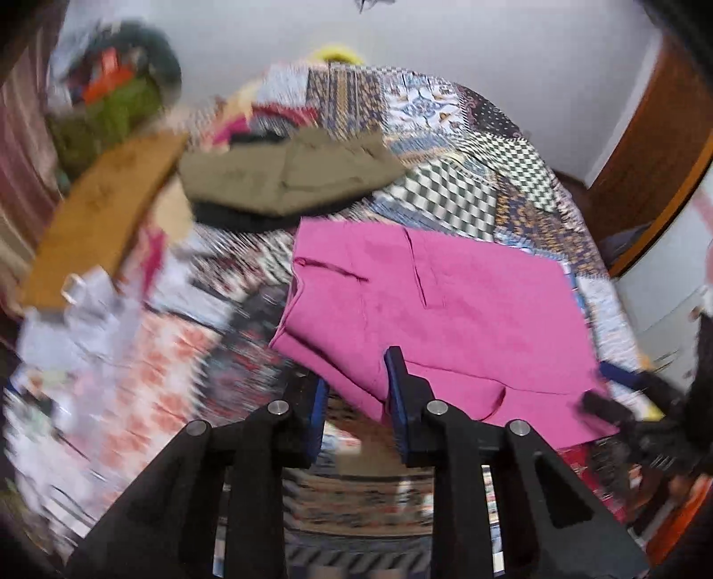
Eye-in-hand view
[request] Tell me how far into the scene the patchwork bedspread at pixel 446,187 sits, measured from the camera. (in mm)
It may not be in the frame, in which case answer "unknown".
[reply] about 323 mm
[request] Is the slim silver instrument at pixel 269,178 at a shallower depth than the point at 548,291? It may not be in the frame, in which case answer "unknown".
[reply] unknown
[request] Point to the pink pants, then give the depth in mm. It may not be in the frame, in which case answer "unknown".
[reply] 446,321, 166 mm
